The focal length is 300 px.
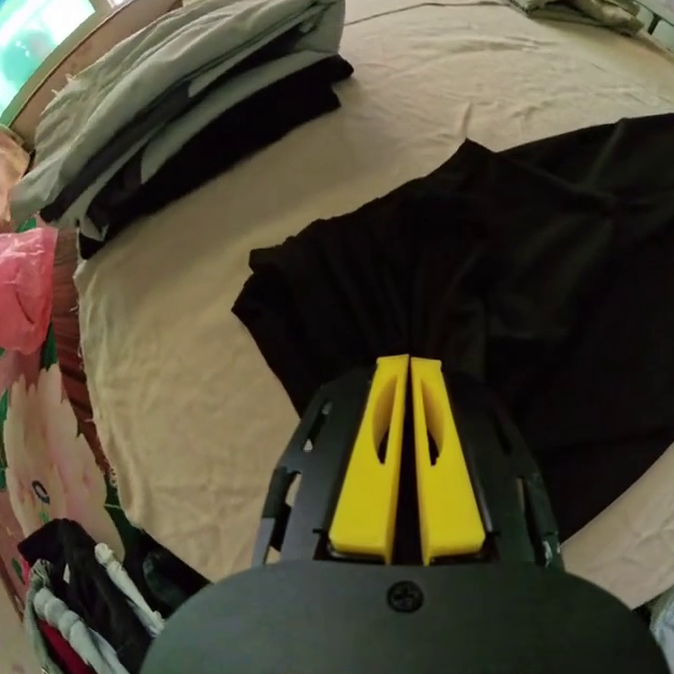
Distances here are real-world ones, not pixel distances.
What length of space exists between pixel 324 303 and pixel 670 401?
0.24 m

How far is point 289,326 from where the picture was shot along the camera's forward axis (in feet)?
0.62

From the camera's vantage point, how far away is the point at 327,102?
215 mm

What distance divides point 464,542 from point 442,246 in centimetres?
17.1

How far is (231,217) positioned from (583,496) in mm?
304

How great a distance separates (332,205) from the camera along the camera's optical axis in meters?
0.20

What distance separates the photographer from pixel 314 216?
0.20 m

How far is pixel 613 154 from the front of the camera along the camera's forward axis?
0.519ft

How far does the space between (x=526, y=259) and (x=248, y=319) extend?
0.18m

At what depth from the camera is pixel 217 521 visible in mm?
173

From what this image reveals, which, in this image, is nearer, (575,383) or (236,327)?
(575,383)

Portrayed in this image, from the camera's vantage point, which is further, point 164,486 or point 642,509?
point 164,486

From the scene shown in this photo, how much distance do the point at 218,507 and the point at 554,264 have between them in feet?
0.89

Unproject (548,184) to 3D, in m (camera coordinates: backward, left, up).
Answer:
(-0.171, -0.147, 0.119)

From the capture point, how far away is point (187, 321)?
8.16 inches

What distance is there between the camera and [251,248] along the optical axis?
0.679ft

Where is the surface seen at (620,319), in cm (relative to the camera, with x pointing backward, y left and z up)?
(-13.5, -17.7, 1.6)

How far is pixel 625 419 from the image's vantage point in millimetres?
122

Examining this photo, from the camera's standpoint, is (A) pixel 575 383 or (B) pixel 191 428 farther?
(B) pixel 191 428

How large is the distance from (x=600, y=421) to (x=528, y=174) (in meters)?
0.18

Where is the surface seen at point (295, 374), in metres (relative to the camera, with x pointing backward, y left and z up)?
(-0.182, 0.025, -0.022)
